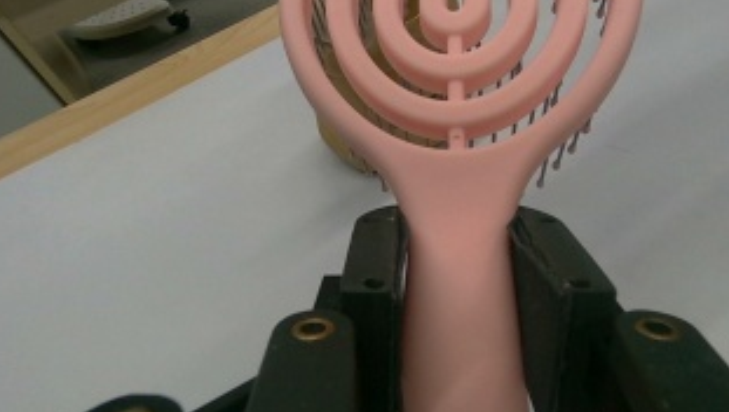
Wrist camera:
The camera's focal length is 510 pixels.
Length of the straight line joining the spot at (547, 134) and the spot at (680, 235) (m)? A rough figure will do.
approximately 0.16 metres
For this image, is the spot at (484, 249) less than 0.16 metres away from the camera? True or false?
true
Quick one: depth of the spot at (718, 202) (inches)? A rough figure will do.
approximately 8 inches
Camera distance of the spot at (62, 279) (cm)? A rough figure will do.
approximately 28 centimetres
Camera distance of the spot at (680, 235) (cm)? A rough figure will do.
approximately 21 centimetres
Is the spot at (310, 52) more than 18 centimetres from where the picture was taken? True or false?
false
